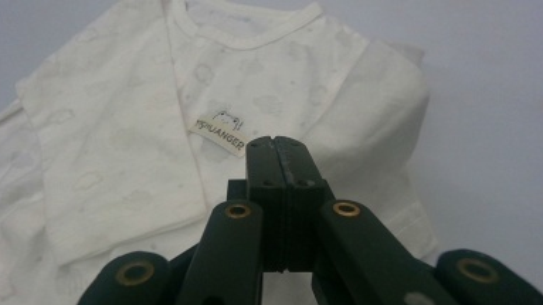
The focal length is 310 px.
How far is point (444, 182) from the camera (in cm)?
15.2
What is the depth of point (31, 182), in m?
0.196
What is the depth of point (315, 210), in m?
0.083
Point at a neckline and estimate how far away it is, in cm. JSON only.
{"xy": [302, 17], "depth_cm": 21.9}
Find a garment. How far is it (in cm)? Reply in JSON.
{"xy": [88, 180], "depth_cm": 18.9}
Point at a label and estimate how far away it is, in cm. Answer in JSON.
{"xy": [216, 126], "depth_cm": 19.0}
